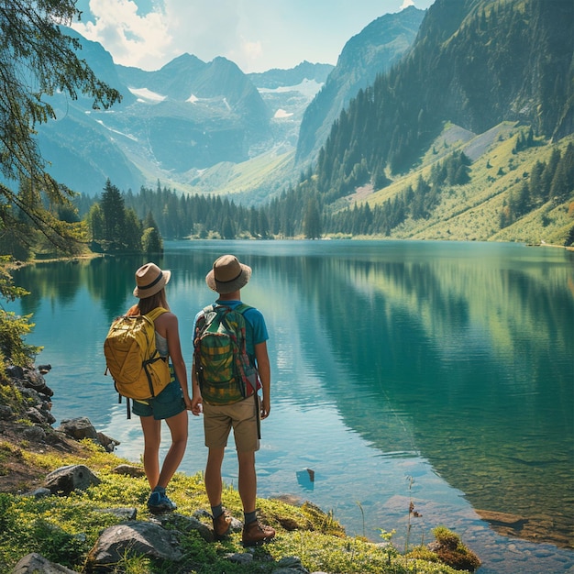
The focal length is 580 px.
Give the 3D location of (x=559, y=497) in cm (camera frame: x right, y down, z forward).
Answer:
(681, 525, 1451)

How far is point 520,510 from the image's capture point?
45.3 feet

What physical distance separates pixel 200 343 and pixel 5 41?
8726 millimetres

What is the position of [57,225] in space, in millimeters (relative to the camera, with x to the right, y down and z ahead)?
(-5430, -1463, 13734)

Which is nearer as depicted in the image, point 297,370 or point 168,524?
point 168,524

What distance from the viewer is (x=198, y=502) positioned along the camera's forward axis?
10.1m

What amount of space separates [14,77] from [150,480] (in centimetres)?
953

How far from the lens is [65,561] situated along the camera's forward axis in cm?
651

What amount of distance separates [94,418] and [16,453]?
34.4 ft

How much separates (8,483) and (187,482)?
3.41 meters

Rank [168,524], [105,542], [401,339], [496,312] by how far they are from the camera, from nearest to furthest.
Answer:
[105,542], [168,524], [401,339], [496,312]

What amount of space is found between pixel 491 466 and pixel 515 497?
7.08 feet

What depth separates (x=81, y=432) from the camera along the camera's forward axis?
16047mm

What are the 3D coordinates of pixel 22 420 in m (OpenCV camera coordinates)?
(-6.63, 3.34, 14.56)

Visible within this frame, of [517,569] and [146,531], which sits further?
[517,569]

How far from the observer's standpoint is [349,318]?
47.9 metres

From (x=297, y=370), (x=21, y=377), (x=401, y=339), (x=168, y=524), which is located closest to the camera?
(x=168, y=524)

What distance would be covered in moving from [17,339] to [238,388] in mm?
8214

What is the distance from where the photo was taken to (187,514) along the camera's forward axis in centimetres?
872

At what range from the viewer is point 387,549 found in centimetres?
904

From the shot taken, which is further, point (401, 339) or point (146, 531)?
point (401, 339)

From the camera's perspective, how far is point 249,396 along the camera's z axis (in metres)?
7.82

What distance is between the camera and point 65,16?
12758 mm
